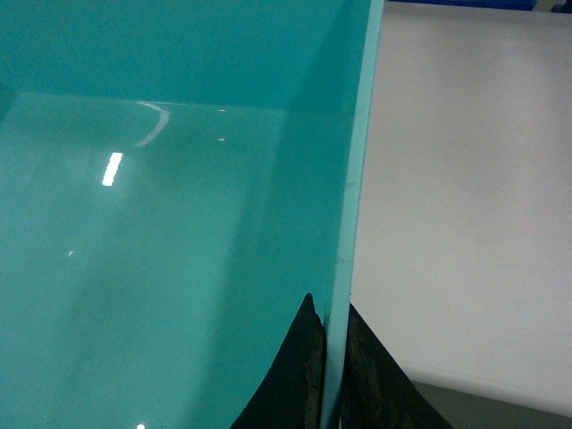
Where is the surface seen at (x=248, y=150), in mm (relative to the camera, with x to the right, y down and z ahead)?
(-25, -42, 207)

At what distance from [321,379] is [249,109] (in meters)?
0.18

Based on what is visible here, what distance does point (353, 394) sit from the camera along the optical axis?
79mm

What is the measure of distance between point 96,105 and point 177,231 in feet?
0.35

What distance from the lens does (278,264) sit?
18.3 cm

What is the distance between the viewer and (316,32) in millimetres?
161

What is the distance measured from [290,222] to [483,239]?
0.727 ft

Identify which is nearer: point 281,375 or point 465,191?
point 281,375

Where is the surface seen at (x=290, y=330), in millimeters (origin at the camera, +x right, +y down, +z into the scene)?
(0, 25, 82)

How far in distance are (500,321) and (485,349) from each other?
27 millimetres

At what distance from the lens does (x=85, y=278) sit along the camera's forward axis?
0.19m

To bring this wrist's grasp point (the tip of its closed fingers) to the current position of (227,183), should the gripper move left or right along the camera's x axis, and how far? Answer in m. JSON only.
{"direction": "left", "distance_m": 0.045}

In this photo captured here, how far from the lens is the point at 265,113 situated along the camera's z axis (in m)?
0.21

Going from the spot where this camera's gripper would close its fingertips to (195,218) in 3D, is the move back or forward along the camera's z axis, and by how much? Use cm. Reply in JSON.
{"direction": "forward", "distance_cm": 9.5}

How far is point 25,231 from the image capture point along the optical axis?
0.673ft

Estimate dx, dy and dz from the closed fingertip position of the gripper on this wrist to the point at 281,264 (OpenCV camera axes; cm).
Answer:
(-1.4, -0.2, 8.1)

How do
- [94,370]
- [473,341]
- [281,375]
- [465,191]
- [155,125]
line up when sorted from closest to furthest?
[281,375]
[94,370]
[155,125]
[473,341]
[465,191]

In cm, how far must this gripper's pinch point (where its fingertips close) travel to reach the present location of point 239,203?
10.8

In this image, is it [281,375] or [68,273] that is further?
[68,273]

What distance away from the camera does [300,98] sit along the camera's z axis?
20.2 centimetres

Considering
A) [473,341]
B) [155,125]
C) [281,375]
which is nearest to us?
[281,375]

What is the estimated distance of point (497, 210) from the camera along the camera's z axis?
1.119 feet

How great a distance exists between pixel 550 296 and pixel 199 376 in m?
0.29

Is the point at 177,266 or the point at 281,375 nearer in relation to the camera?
the point at 281,375

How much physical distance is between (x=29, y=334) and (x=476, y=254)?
328mm

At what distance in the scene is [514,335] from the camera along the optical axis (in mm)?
280

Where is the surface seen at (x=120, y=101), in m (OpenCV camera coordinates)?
(-0.109, -0.077, 0.227)
